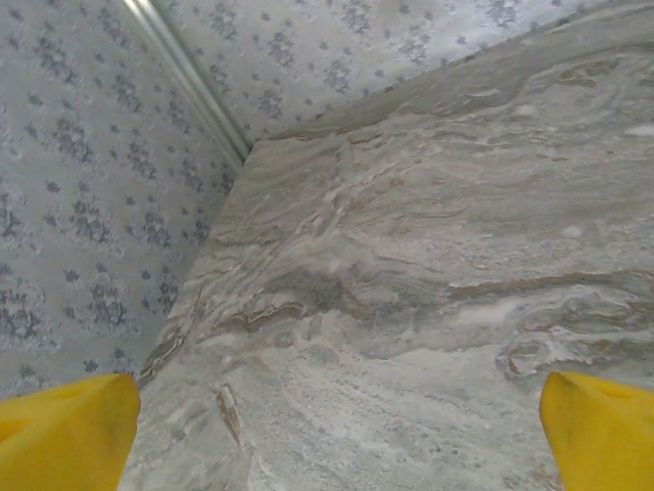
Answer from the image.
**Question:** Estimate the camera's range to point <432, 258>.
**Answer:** 29.8 cm, roughly.

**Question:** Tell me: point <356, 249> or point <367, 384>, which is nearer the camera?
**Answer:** Point <367, 384> is closer.

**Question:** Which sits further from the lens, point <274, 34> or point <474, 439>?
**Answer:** Point <274, 34> is more distant.

